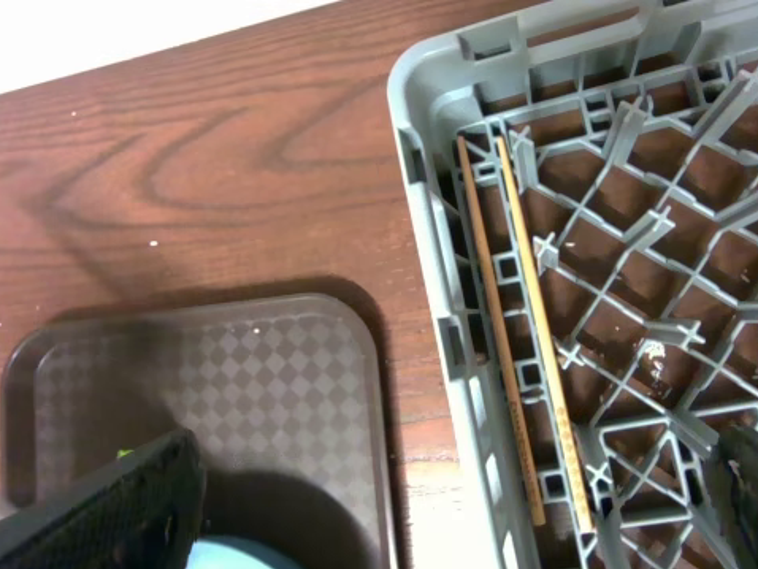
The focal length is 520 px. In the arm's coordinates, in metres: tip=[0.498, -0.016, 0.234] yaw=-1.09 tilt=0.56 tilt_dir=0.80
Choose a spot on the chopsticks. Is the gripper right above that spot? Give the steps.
Chopsticks: at (543, 330)
Where the gripper would land: (518, 380)
Gap right in the image: about 0.015 m
Gap up in the image: about 0.029 m
Image right, in the arm's axes = (cos(yaw), sin(yaw)) = (cos(-1.09), sin(-1.09)) = (0.462, -0.887)
Image up, in the arm's axes = (-sin(yaw), cos(yaw)) = (0.887, 0.462)
Move = gap right * image right + gap up * image up = 0.015 * (0.462, -0.887) + 0.029 * (0.887, 0.462) = (0.033, 0.000) m
New position = tip + move = (0.498, -0.016) + (0.033, 0.000) = (0.531, -0.016) m
Length of the move = sqrt(0.033^2 + 0.000^2) = 0.033 m
Lined up (within 0.02 m)? 0.033 >= 0.02, so no
